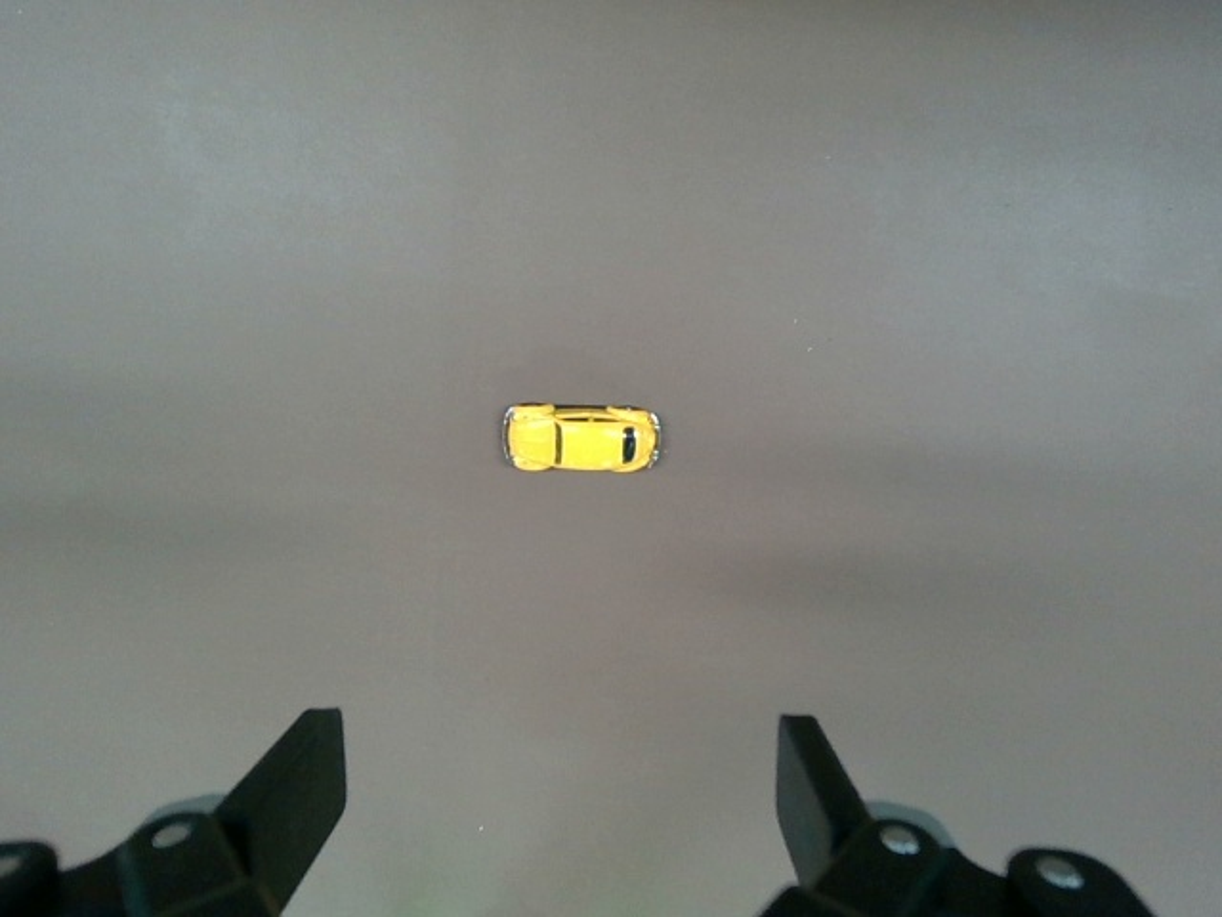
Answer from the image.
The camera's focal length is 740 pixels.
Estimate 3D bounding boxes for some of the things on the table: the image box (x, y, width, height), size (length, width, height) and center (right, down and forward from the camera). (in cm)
- yellow toy car: [502, 403, 159, 71], [10.7, 4.5, 4.0], [-2.1, -1.6, 53.0] cm

